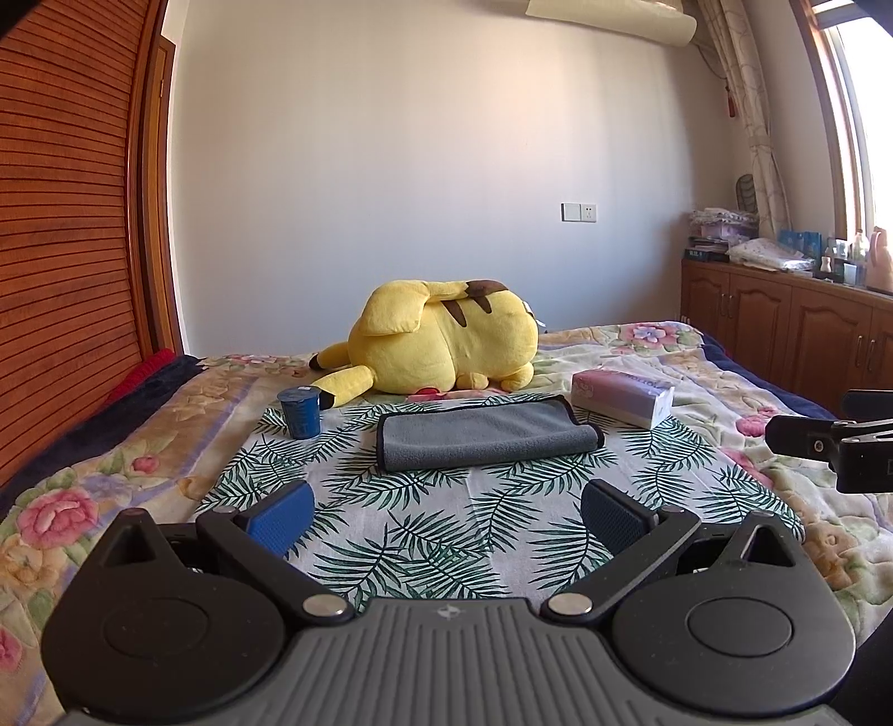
End to end, the blue cup at pixel [299, 401] spans about 3.0in.
From the camera's viewpoint, the closer of the yellow plush toy at pixel [445, 336] and the blue cup at pixel [299, 401] is the blue cup.
From where the picture was taken, the grey towel at pixel [528, 429] is about 22.1in away.
